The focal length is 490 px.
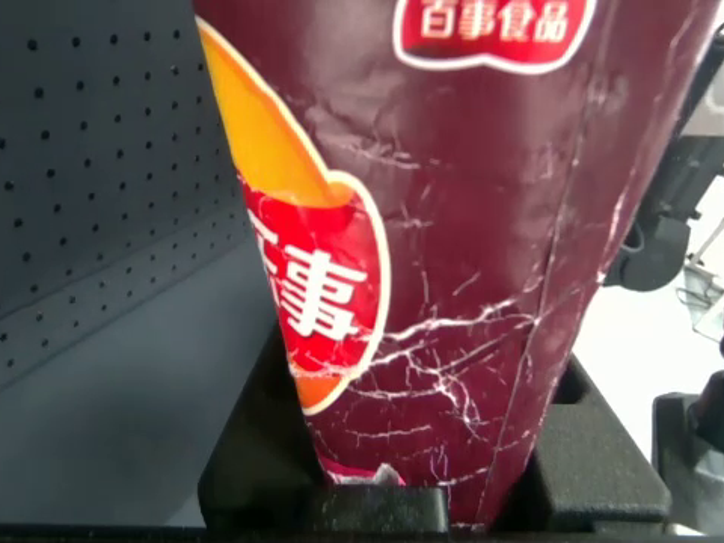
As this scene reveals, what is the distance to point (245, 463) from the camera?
7.3 cm

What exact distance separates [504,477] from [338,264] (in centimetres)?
4.1

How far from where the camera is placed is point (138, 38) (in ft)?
1.098

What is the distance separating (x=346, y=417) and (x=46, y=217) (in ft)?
1.085

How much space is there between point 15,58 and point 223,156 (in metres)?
0.208

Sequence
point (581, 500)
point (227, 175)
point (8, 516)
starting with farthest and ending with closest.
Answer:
point (227, 175), point (8, 516), point (581, 500)

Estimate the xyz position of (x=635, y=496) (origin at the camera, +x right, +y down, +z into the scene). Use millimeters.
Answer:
(37, 30, 66)

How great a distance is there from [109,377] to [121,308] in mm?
67

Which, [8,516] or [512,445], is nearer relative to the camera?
[512,445]

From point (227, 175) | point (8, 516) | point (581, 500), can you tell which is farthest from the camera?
point (227, 175)

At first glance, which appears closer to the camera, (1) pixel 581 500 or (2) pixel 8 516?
(1) pixel 581 500

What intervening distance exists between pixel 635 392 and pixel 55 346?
2.003 ft

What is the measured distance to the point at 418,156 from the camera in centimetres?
4.7

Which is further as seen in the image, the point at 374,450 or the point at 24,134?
the point at 24,134

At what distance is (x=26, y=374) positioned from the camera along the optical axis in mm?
357

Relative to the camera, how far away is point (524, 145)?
0.150 ft

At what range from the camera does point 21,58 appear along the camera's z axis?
271 mm

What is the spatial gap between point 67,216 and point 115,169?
0.047 meters

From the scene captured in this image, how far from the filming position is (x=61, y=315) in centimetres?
36.6

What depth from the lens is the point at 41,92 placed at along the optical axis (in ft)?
0.952

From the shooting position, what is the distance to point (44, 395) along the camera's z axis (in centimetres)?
34.6

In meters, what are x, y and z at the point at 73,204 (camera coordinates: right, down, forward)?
(-0.192, -0.045, 0.338)

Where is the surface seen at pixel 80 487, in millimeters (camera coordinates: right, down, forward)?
(-168, 130, 300)
